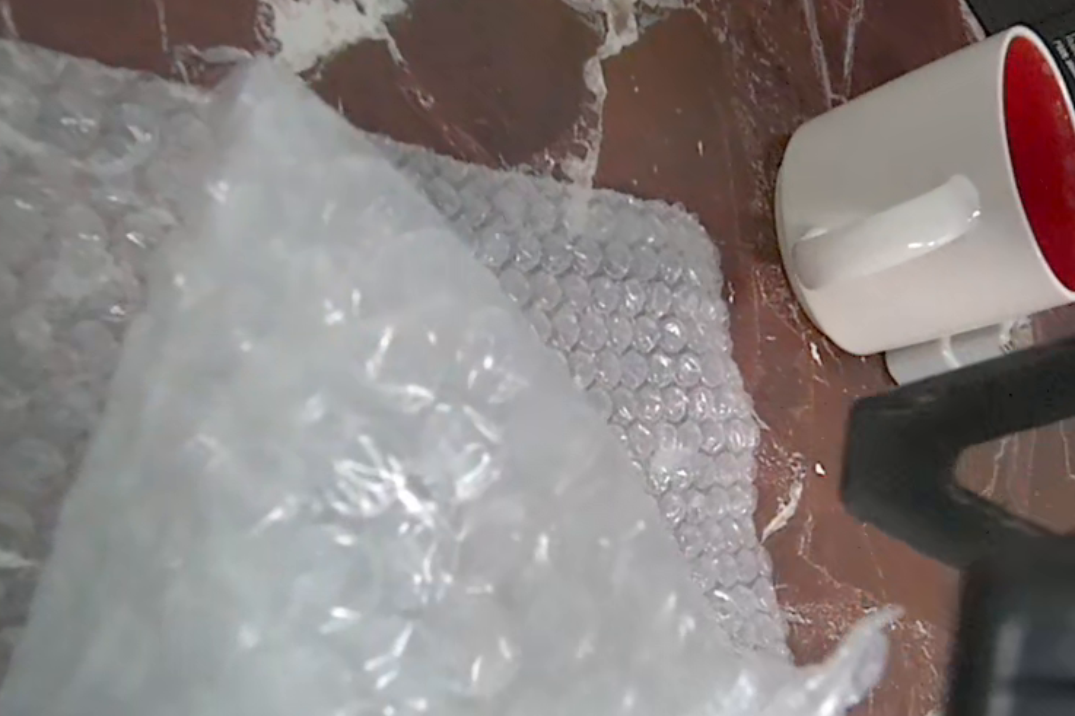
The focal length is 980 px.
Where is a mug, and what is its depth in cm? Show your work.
Pixel: (935, 190)
Endpoints: (895, 81), (974, 328)
Size in the image = sqrt((974 - 895)^2 + (328 - 81)^2) = 259 px
Real size: about 8.0 cm
Depth = focal length * real size / size in the image = 980 * 8.0 / 259 = 30.3 cm
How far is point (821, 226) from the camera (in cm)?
32.3
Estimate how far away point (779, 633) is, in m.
0.309
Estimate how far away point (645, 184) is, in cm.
29.4
